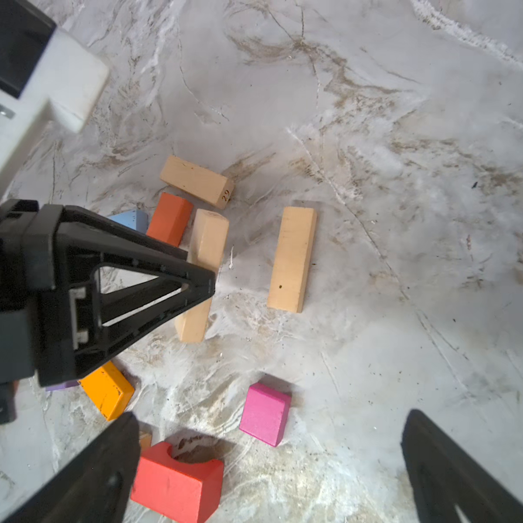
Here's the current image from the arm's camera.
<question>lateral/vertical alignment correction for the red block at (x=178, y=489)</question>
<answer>left by 64 mm, then down by 138 mm</answer>
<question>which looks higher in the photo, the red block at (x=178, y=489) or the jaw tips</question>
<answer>the jaw tips</answer>
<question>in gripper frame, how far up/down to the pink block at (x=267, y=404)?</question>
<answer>down by 92 mm</answer>
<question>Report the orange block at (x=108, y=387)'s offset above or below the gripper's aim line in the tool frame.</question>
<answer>down by 126 mm</answer>
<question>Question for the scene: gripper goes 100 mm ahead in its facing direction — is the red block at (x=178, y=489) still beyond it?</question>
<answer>no</answer>
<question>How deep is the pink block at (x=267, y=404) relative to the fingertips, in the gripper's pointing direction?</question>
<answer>81 mm</answer>
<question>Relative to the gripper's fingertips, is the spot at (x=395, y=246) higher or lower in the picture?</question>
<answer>higher</answer>
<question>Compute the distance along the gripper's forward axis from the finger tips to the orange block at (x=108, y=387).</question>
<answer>126 mm</answer>
